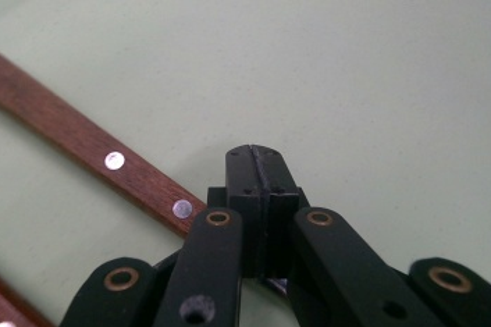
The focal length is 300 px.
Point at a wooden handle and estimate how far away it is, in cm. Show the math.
Pixel: (74, 137)
Edges: (72, 156), (94, 124)
Size in pixels = sqrt((94 - 72)**2 + (156 - 124)**2) = 39 px
Real size ~ 1.4 cm
Depth = focal length * real size / size in pixels = 300 * 1.4 / 39 = 10.8 cm
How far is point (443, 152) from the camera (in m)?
0.142
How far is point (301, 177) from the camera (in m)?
0.121
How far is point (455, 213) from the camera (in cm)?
13.2
